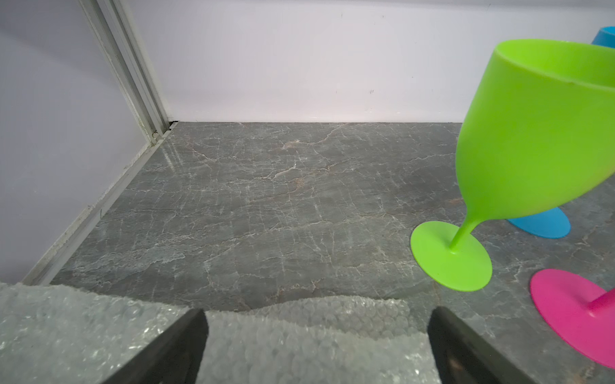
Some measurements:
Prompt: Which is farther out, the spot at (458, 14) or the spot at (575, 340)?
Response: The spot at (458, 14)

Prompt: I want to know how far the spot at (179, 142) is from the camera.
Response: 0.369 m

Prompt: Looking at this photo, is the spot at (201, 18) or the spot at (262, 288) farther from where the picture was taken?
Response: The spot at (201, 18)

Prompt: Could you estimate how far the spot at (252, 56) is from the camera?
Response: 0.397 m

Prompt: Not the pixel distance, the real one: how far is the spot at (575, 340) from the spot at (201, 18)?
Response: 0.558 m

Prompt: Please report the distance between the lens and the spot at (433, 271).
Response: 0.212 m

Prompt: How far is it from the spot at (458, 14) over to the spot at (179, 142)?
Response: 0.490 m

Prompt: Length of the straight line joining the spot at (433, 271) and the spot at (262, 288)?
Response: 0.158 m

